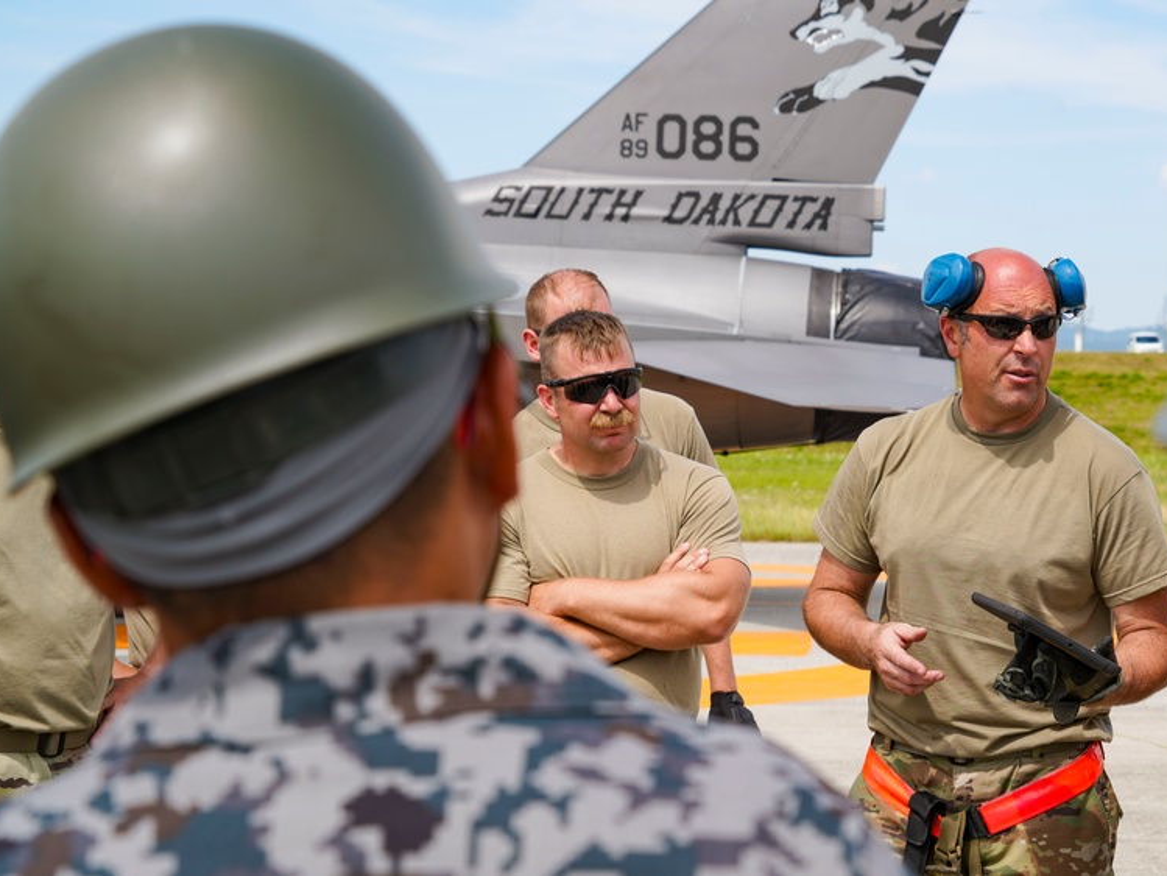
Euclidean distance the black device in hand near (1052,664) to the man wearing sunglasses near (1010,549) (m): 0.18
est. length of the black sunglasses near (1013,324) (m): 0.15
